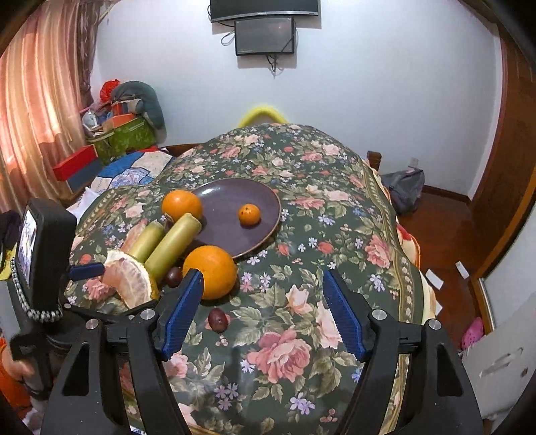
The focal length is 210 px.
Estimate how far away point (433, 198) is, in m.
1.412
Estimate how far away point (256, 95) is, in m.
1.284
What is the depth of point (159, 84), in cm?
128.1
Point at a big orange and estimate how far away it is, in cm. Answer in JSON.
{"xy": [216, 266], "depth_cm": 21.1}
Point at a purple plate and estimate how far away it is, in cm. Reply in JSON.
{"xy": [222, 198], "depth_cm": 37.4}
